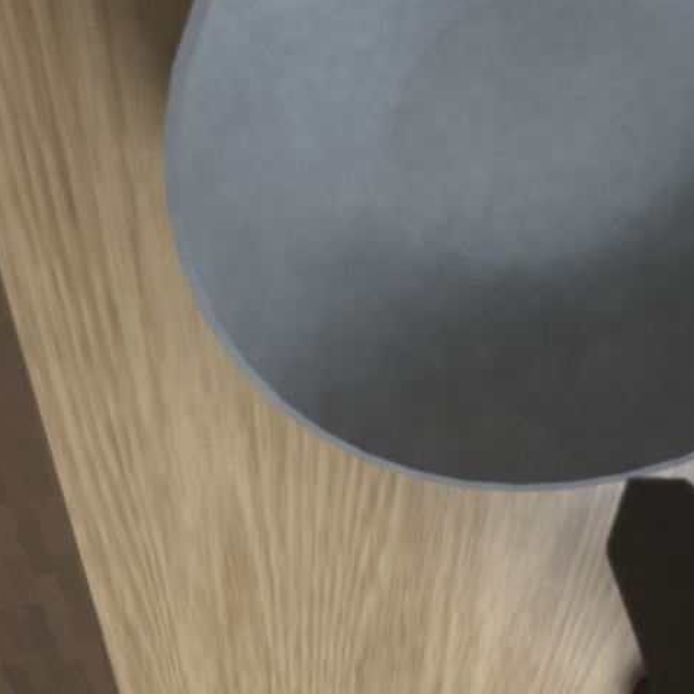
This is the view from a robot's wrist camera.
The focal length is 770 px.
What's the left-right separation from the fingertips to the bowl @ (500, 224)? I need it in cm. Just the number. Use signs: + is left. -5.7
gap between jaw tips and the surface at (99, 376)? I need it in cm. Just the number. 15.5
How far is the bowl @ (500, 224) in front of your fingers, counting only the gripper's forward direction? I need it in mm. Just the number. 114
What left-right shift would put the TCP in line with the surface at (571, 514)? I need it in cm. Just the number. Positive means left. -9.9
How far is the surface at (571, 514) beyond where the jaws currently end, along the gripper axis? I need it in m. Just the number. 0.123
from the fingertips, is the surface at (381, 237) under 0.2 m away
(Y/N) Y
